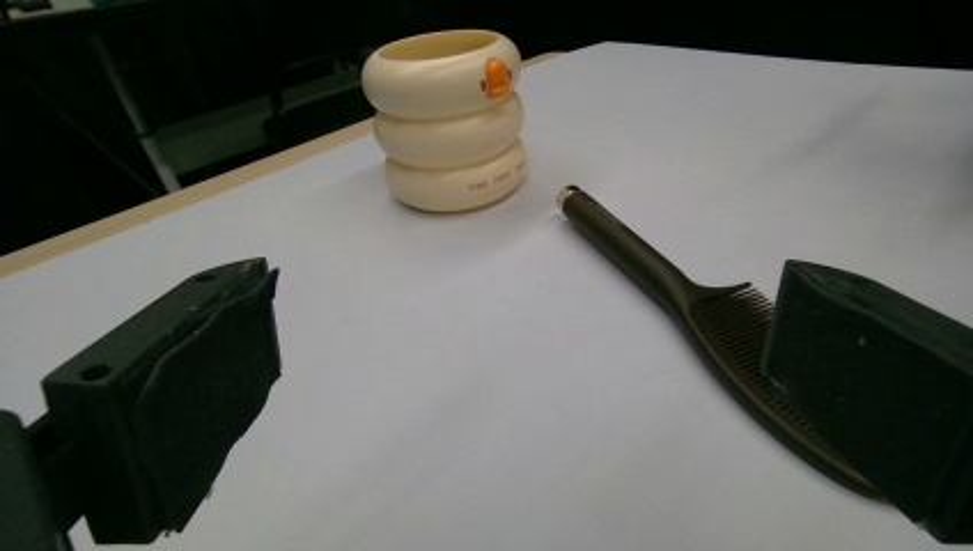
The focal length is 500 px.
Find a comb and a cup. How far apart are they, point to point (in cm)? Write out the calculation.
Comb: pixel (721, 315), depth ~ 22.7 cm
Cup: pixel (441, 74), depth ~ 28.6 cm
Offset in the image plane ~ 18.9 cm
Depth offset = 28.6 - 22.7 = 5.9 cm
Distance = sqrt(offset in the image plane**2 + depth offset**2) = sqrt(18.9**2 + 5.9**2) = 19.8 cm
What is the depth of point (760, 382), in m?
0.196
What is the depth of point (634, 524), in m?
0.163
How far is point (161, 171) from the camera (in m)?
1.499
